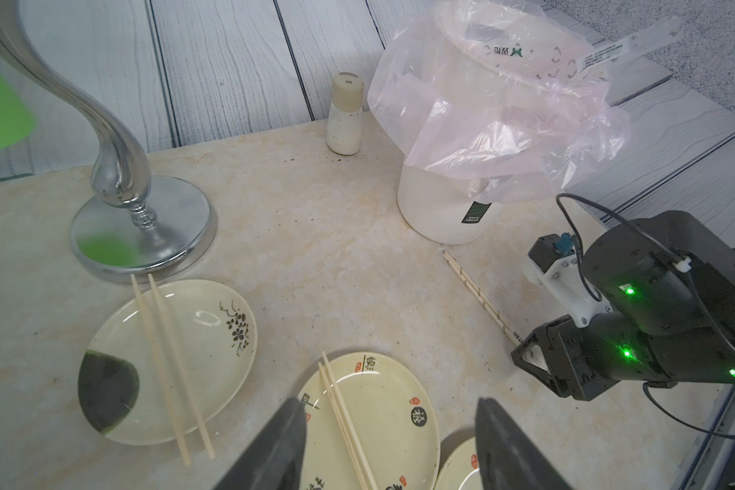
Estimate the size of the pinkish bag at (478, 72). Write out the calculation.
Physical span: about 23.3 cm
Opposite edges: (442, 0), (542, 197)
Span in the image = sqrt((542 - 442)^2 + (197 - 0)^2) = 221 px
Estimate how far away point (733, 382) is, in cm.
18.4
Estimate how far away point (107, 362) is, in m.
0.282
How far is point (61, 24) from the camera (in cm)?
33.6
